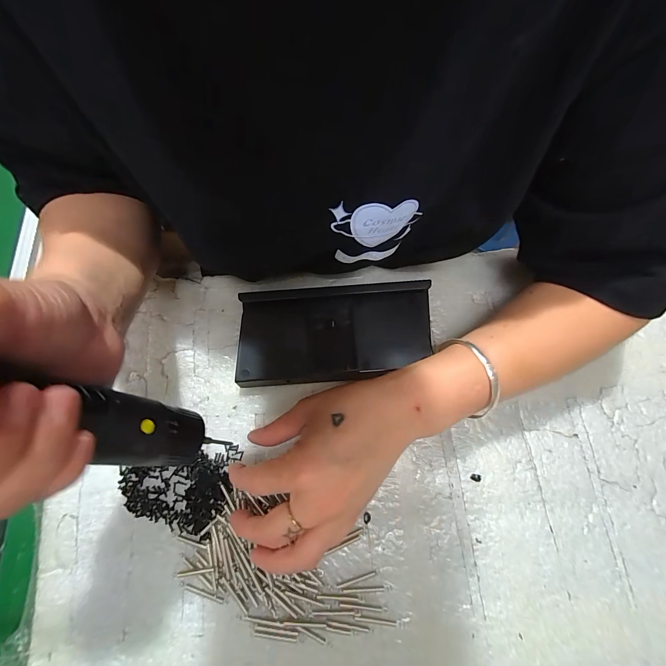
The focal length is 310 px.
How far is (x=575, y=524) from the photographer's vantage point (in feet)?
0.796

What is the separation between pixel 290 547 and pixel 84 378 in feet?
0.493

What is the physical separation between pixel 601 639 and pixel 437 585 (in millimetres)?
116

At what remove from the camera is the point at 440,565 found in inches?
9.31

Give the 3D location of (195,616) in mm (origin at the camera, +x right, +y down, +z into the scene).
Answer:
(-101, 208, 230)

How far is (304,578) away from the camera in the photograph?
0.757 ft

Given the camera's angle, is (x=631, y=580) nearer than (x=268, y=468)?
No

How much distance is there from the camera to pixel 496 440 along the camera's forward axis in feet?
0.849

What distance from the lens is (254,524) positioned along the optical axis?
200 mm

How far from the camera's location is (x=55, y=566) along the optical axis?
0.240 meters

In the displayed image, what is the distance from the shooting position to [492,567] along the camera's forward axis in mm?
234

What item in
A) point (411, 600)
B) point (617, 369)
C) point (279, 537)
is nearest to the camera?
point (279, 537)

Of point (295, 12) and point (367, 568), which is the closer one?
point (295, 12)

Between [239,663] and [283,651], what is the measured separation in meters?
0.032

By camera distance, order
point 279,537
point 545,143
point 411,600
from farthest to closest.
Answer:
point 411,600 → point 279,537 → point 545,143

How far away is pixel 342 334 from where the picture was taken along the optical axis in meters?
0.270

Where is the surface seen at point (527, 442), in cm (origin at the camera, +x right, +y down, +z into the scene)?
(16.1, 9.0, 25.8)

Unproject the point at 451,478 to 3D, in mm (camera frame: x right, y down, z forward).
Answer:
(96, 118, 252)

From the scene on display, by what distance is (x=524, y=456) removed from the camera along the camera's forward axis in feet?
0.833

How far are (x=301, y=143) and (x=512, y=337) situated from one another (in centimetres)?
20.8

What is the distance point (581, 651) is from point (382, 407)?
9.07 inches

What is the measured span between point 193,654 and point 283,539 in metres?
0.135

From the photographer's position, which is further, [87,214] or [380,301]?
[380,301]
